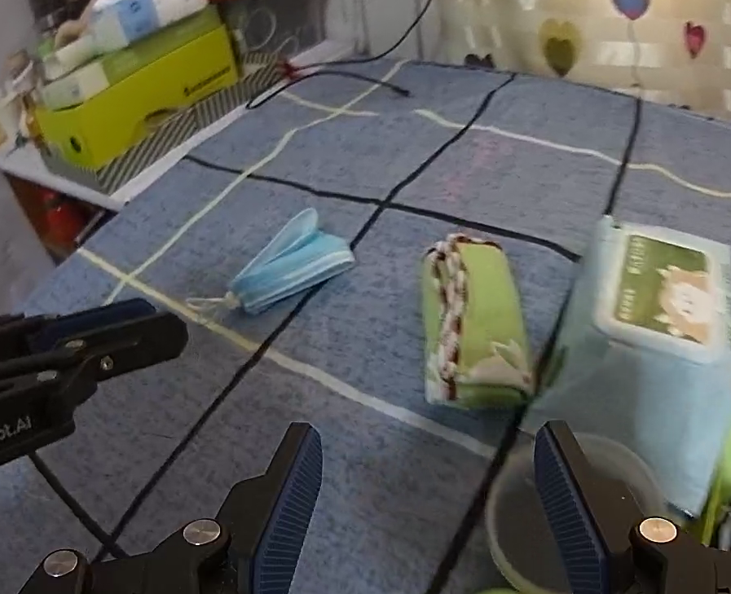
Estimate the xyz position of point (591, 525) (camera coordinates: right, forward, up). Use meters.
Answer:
(0.039, 0.075, -0.040)

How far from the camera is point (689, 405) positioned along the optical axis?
0.18m

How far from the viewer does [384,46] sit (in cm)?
76.3

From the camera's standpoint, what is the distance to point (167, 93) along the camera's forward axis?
603 mm

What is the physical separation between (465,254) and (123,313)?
0.20 m

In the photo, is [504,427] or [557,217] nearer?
[504,427]

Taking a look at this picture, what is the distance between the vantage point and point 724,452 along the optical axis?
19.2cm

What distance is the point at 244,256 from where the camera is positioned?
38.9 cm

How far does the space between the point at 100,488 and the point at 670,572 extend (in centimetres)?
30.3

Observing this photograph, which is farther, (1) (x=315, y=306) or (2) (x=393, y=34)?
(2) (x=393, y=34)

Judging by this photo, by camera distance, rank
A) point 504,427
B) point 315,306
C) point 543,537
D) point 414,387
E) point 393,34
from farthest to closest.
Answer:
point 393,34 > point 315,306 > point 414,387 > point 504,427 > point 543,537

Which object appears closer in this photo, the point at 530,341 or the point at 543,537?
the point at 543,537

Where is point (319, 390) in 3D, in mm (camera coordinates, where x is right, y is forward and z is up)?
(-27, 288, -54)

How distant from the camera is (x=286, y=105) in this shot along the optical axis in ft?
1.91

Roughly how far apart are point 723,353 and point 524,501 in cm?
11.2

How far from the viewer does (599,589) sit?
0.06m

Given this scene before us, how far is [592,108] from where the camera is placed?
0.48 meters

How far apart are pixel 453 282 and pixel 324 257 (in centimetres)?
10.0

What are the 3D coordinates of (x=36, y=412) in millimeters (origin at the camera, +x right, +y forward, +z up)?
(-95, 118, -32)

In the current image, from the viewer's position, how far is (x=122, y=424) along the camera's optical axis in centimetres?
29.4

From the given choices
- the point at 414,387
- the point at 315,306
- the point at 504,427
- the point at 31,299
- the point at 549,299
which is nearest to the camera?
the point at 504,427

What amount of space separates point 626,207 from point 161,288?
1.242 feet

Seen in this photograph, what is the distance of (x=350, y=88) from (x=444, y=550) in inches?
21.17
